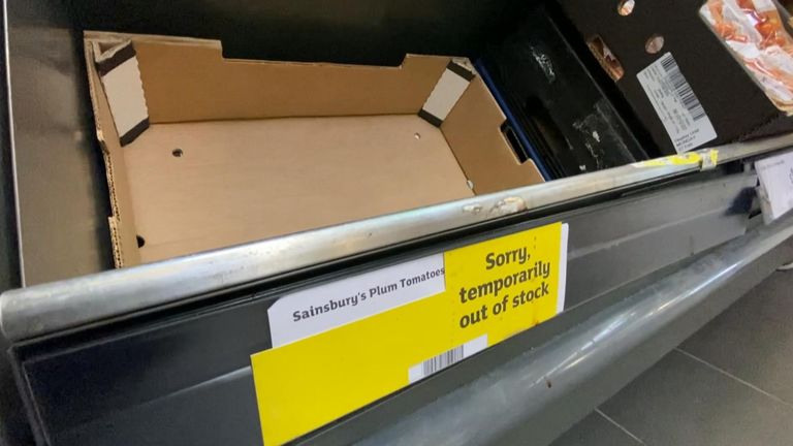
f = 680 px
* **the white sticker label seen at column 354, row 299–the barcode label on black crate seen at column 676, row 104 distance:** 409 mm
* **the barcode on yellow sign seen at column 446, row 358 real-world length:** 56 mm
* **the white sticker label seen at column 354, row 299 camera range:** 378 mm
